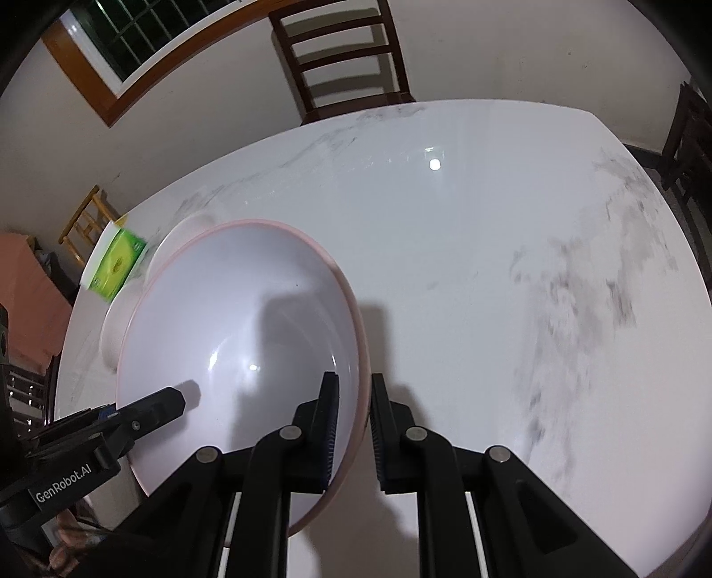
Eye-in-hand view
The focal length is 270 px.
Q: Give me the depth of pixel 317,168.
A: Approx. 32.6 cm.
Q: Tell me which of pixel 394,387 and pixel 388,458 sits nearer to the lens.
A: Pixel 388,458.
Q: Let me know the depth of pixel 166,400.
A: Approx. 12.3 cm.
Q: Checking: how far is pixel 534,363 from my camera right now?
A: Approx. 16.7 cm.
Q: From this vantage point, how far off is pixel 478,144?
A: Approx. 27.4 cm.
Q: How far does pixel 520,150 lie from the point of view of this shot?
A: Approx. 25.4 cm.
